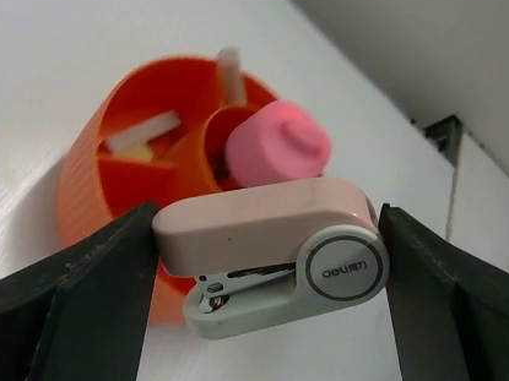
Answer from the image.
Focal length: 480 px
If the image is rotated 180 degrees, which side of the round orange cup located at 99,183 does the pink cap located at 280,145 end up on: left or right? left
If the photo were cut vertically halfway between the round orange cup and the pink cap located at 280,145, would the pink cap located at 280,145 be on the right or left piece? right
